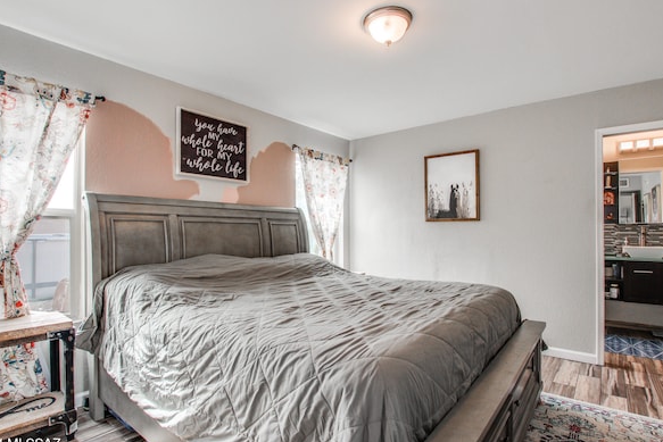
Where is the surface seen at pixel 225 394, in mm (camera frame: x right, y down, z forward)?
(-384, 631, 1290)

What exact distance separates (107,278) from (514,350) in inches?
95.9

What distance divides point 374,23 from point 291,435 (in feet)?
6.84

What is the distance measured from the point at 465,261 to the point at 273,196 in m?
2.22

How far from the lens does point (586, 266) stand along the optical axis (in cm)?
329

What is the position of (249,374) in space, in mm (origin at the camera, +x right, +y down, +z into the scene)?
(-283, 530, 1231)

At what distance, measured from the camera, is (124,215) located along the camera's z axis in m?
2.47

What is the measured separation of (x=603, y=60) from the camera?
8.82ft

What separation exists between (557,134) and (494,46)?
150 centimetres

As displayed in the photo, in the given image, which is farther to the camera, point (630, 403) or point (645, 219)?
point (645, 219)

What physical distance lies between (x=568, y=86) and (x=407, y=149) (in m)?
1.71

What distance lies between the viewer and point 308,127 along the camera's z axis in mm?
4300

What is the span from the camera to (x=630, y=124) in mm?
3136

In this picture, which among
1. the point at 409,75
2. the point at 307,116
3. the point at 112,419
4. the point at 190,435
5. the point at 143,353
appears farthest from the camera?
the point at 307,116

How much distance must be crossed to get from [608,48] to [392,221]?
8.57 ft

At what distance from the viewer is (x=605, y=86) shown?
320cm

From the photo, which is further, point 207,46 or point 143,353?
point 207,46

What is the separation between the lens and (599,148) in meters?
3.27

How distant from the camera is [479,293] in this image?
220 cm

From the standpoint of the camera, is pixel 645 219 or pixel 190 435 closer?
pixel 190 435

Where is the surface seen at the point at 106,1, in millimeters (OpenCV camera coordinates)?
(-1229, -1197, 1943)

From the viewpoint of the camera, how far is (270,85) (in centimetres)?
312

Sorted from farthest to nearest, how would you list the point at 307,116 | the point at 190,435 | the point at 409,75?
the point at 307,116 > the point at 409,75 > the point at 190,435
